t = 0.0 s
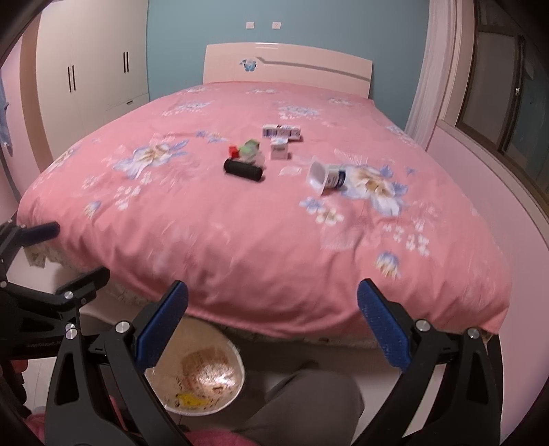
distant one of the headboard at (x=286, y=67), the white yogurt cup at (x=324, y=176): The headboard.
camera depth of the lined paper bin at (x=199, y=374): 55.2cm.
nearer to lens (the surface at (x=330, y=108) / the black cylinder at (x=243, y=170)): The black cylinder at (x=243, y=170).
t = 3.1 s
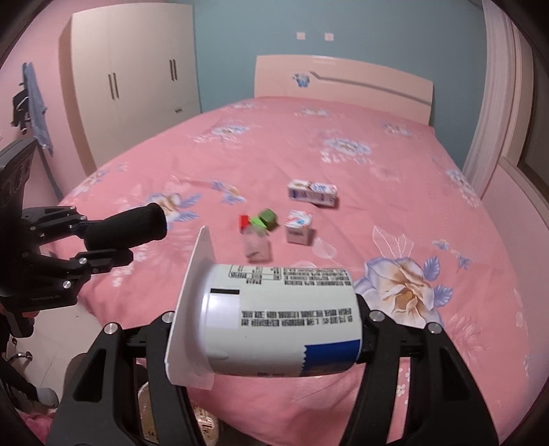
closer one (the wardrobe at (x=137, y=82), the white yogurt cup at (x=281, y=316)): The white yogurt cup.
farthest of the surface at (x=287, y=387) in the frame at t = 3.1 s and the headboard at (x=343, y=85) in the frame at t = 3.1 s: The headboard at (x=343, y=85) in the frame at t = 3.1 s.
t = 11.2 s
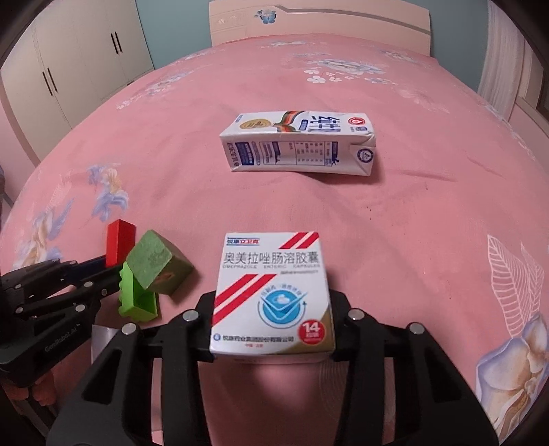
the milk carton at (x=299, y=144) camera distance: 14.8cm.
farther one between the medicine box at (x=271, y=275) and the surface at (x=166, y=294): The surface at (x=166, y=294).
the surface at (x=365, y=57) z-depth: 53.7cm.
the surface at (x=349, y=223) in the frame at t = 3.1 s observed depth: 46.3cm.
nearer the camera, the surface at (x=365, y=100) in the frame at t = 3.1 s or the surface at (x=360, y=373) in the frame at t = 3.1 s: The surface at (x=360, y=373) in the frame at t = 3.1 s.
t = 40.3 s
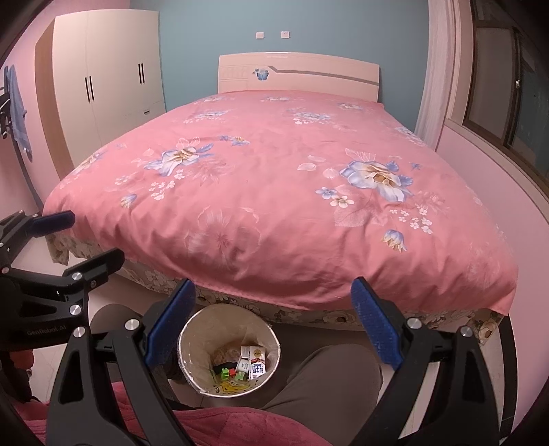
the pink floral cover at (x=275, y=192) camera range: 44.2cm.
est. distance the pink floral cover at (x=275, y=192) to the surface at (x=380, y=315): 38.0cm.
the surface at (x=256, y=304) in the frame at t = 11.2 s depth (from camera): 7.4cm.
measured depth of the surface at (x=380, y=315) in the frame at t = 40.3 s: 8.1cm.
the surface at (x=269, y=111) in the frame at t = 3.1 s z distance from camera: 137.6cm.
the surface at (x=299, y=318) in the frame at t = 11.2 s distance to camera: 7.0cm.
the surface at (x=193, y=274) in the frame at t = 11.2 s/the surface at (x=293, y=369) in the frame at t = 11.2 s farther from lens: The surface at (x=193, y=274) in the frame at t = 11.2 s.
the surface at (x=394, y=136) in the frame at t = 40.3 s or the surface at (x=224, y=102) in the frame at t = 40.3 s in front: The surface at (x=394, y=136) in the frame at t = 40.3 s.
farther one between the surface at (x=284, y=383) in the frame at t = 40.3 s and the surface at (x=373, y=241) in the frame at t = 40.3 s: The surface at (x=284, y=383) in the frame at t = 40.3 s.
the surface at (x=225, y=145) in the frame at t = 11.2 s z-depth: 16.0cm.
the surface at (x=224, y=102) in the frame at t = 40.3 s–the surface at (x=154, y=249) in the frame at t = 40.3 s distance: 152.8cm.
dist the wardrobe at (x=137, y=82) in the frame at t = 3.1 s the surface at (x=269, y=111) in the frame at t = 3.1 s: 147.1cm.
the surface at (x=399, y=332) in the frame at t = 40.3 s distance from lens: 6.8cm.
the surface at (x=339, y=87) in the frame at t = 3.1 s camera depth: 159.1cm.
